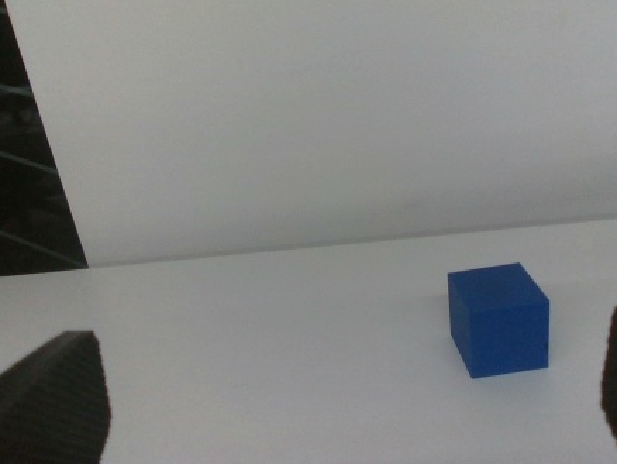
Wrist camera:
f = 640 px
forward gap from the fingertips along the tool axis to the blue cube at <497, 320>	0.24 meters.
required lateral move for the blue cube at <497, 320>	Right.
